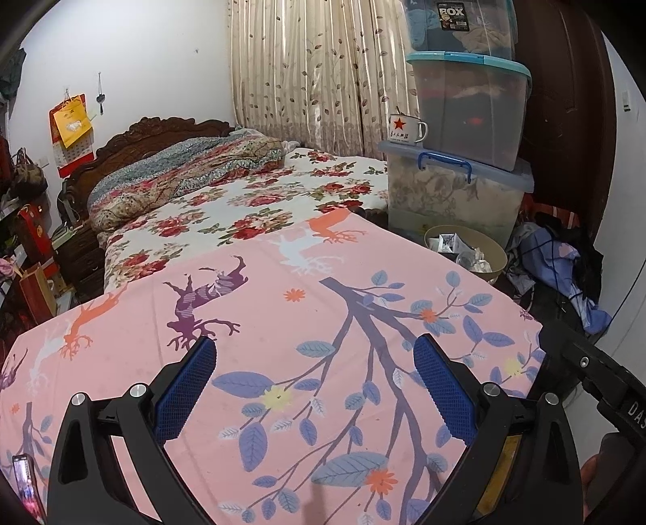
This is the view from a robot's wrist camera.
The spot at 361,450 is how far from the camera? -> 18.5 cm.
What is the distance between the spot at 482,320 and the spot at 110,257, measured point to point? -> 111.8 cm.
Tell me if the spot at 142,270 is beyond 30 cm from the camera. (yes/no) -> Yes.
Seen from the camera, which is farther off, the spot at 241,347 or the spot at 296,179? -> The spot at 296,179.
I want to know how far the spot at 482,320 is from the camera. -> 30.1 cm.
